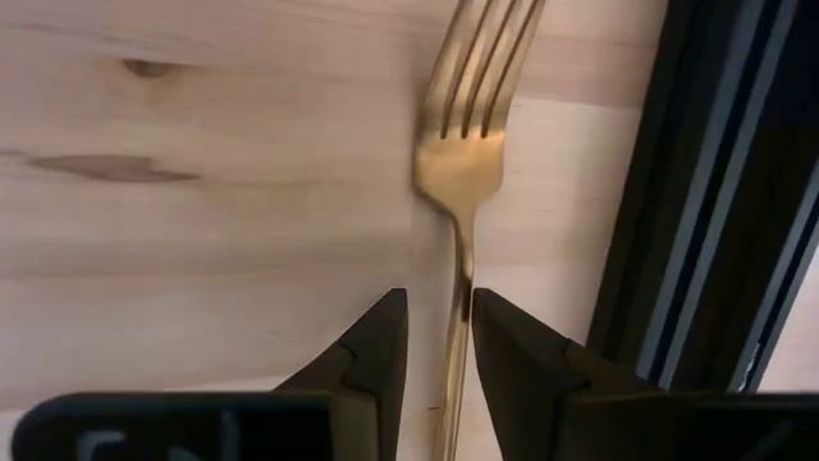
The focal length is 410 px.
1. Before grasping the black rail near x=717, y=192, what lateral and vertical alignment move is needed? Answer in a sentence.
The alignment correction needed for the black rail near x=717, y=192 in the gripper frame is 92 millimeters right and 21 millimeters up.
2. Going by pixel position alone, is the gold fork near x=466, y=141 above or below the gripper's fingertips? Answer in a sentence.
In the camera image, the gold fork near x=466, y=141 is above the gripper's fingertips.
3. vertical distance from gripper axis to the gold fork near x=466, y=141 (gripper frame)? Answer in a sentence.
In the eye-in-hand camera, the up/down gap between the gripper's aim and the gold fork near x=466, y=141 is 41 millimeters up.
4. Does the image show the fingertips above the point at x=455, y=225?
No.
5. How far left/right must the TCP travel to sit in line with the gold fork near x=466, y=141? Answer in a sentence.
Compared with the fingertips, the gold fork near x=466, y=141 sits off to the side by 4 millimeters right.
